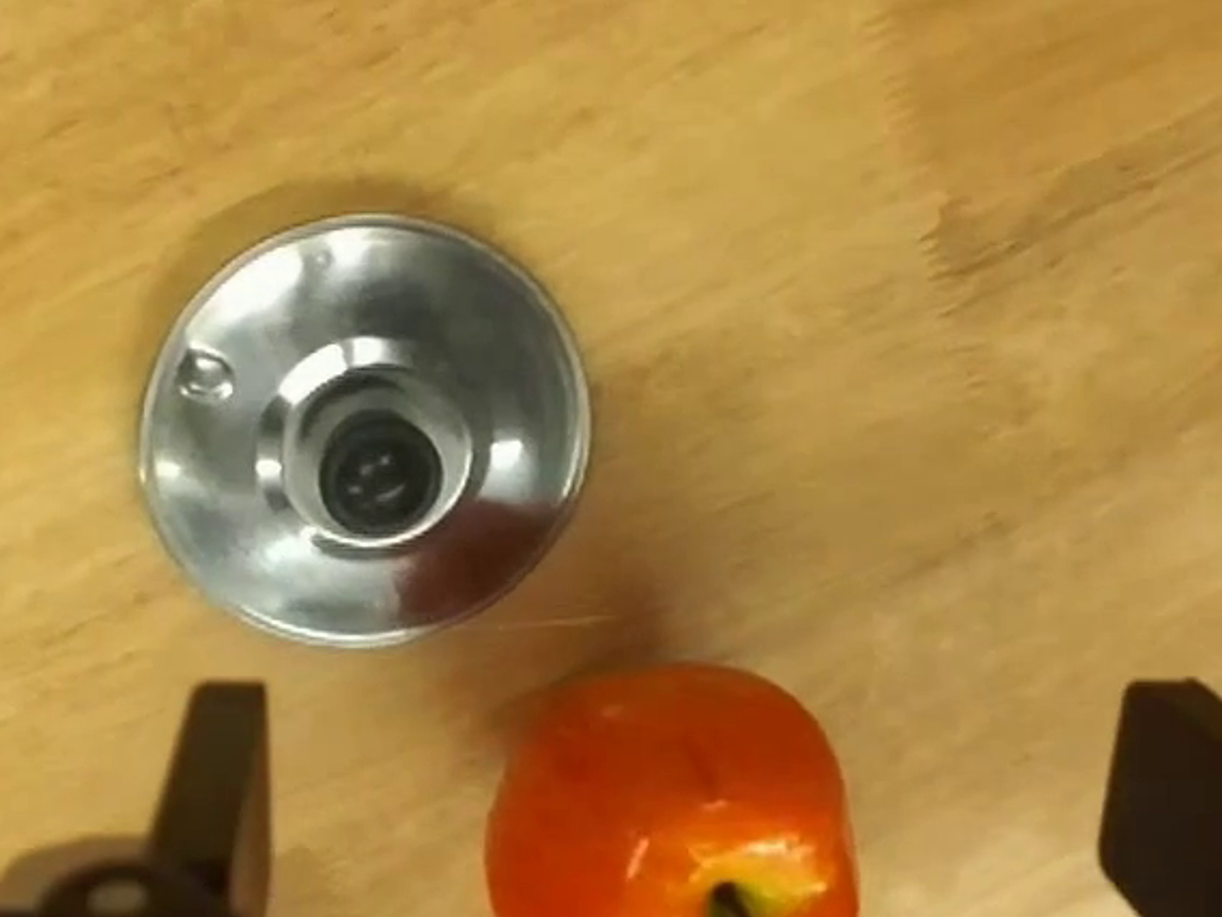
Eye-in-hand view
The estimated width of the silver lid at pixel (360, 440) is 9.2 centimeters.
